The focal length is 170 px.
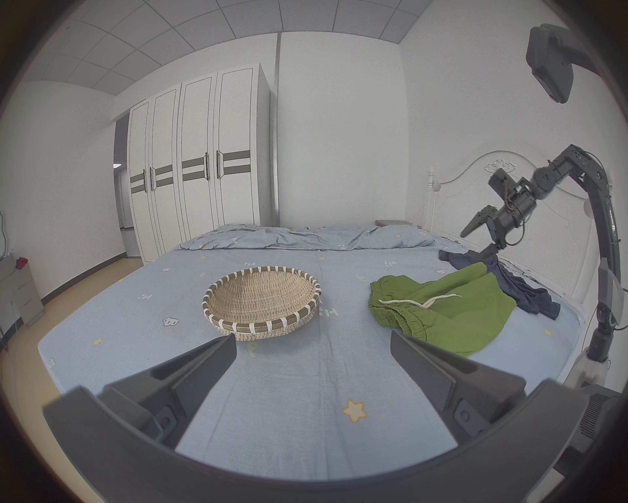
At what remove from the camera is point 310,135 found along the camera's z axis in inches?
64.75

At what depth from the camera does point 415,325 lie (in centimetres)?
27.2

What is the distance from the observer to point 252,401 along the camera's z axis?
19.9 centimetres

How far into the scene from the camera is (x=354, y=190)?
6.087ft

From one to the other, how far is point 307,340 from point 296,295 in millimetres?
149

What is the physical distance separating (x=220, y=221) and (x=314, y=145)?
1269 millimetres

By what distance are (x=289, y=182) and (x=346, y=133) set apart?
85.6 centimetres

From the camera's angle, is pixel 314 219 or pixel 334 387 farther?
pixel 314 219

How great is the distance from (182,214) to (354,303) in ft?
5.538

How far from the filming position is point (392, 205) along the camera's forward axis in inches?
75.39

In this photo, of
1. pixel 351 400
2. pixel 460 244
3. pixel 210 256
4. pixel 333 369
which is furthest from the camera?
pixel 460 244

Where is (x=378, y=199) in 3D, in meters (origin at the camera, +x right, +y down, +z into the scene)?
(0.769, -0.623, 1.890)

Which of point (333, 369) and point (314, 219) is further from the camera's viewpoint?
point (314, 219)

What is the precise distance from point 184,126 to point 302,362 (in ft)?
6.329

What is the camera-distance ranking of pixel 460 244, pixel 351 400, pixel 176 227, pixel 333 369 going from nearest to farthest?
pixel 351 400 < pixel 333 369 < pixel 460 244 < pixel 176 227

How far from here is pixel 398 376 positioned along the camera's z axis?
0.236 meters

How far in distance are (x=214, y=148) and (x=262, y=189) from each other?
56.7 cm

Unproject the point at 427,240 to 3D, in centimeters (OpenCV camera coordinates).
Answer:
(71.6, -6.9, 94.3)

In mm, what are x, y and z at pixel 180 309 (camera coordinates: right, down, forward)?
(-386, 167, 397)

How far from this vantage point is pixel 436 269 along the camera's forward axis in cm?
64.8

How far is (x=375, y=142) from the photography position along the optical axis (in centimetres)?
168.4

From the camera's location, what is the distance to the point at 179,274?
0.605 m

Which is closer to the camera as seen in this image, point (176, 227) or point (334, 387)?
point (334, 387)
